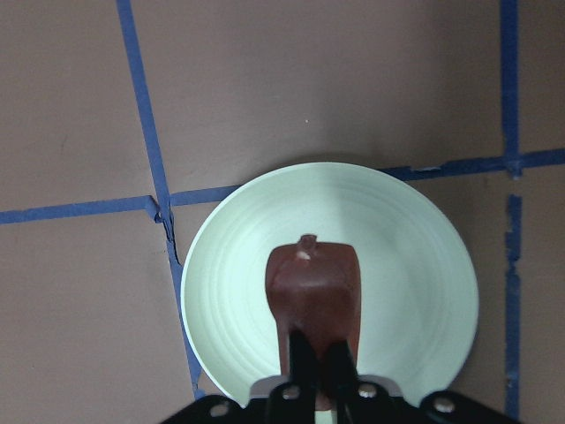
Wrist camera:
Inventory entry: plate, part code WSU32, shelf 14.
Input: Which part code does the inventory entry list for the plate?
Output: The part code listed for the plate is WSU32.
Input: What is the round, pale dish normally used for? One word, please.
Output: Serving
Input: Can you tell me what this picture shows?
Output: A dark reddish-brown, rounded object is seen over a pale round plate on a brownish surface marked with strips of tape, with a black gripper at the bottom edge.
Input: Find the depth of the point at (415, 265).
Output: Close to 28.0 cm.
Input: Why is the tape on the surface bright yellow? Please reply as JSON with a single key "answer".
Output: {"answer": "The tape isn't yellow; it is blue."}
Input: What is the distance between the camera and the point at (314, 287)?
Output: Looks like 14.5 cm.
Input: Estimate, in the real 3D scene, the distance from the point at (314, 287) to the point at (138, 227).
Output: The distance is about 20.7 cm.
Input: From where the camera sits, does the point at (548, 117) lie nearer than the point at (145, 359)? (Y/N)
Output: Y.
